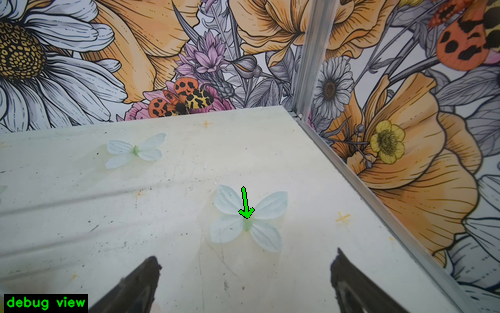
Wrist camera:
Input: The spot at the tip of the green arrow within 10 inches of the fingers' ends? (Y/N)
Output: Y
